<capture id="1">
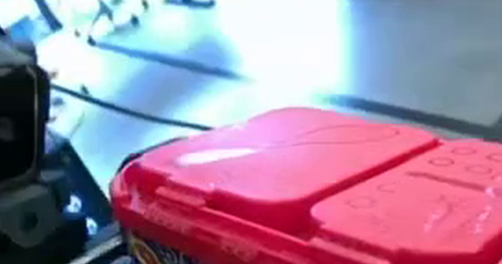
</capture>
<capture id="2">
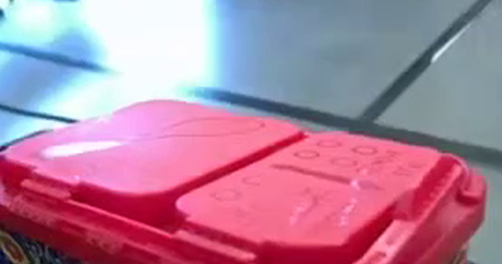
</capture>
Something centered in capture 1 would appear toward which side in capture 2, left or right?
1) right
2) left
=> 2
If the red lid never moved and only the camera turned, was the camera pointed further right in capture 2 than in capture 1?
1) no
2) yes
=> 2
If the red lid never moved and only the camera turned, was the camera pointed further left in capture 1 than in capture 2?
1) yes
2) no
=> 1
